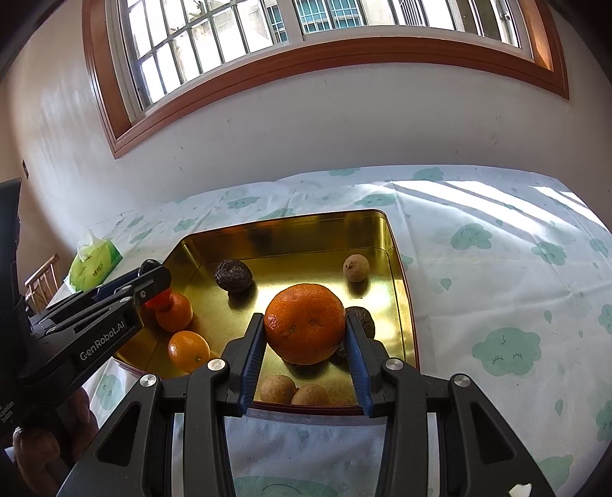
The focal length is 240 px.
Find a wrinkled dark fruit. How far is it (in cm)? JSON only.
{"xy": [232, 275], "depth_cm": 22.7}
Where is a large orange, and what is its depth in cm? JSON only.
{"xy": [305, 316], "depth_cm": 10.3}
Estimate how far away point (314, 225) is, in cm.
23.5
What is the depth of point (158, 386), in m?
0.06
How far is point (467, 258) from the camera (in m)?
0.20
